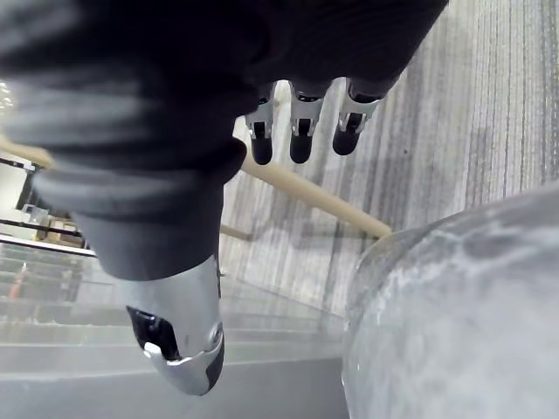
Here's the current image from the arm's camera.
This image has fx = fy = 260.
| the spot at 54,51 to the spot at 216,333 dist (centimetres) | 7.7 |
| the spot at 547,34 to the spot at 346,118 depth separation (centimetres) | 16.5 |
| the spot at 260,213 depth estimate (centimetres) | 71.0 |
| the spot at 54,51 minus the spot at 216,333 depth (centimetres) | -4.5 |
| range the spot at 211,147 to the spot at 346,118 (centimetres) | 12.2 |
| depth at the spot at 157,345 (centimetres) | 7.4 |
